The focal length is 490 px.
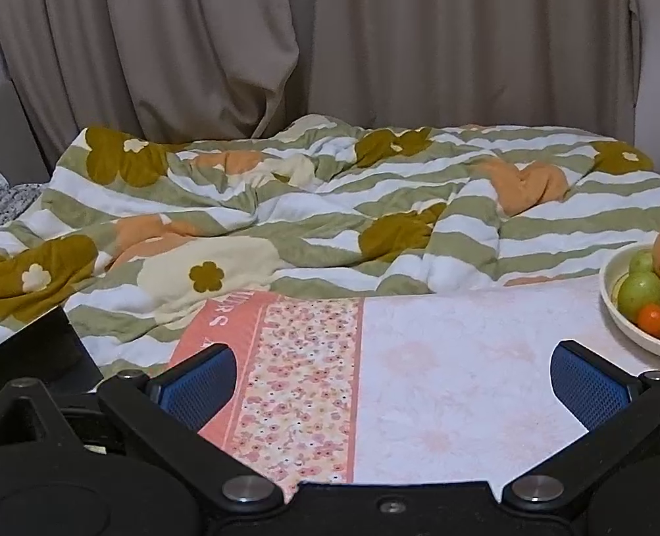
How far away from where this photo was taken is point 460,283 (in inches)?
31.79

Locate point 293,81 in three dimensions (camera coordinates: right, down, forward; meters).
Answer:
(-0.125, -0.588, 1.484)

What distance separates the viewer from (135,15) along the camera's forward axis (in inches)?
50.98

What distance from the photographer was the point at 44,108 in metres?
1.473

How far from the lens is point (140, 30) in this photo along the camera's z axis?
1323 mm

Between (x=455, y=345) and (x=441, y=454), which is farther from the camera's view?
(x=455, y=345)

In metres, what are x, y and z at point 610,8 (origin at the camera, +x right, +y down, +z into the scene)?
(0.876, -0.830, 1.223)

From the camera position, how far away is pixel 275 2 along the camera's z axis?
1267 mm

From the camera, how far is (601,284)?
1.516 feet

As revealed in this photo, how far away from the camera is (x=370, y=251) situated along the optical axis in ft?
3.091

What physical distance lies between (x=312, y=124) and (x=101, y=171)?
0.651 meters

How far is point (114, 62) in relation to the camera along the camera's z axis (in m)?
1.427

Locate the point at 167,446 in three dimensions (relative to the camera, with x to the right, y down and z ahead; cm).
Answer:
(-2.8, 3.0, 7.7)

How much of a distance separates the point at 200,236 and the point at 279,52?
0.633m

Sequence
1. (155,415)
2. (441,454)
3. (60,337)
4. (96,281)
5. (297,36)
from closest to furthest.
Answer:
(155,415) → (441,454) → (60,337) → (96,281) → (297,36)

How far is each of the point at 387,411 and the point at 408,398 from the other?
2.3 centimetres

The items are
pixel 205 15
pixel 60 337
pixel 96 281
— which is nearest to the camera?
pixel 60 337

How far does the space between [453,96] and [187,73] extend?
0.859 meters

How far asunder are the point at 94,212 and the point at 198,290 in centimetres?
44.3

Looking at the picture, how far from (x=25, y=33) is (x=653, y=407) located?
1.873 metres

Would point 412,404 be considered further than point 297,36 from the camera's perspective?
No

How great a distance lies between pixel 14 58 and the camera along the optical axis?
4.426ft

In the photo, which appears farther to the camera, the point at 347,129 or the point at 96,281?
the point at 347,129
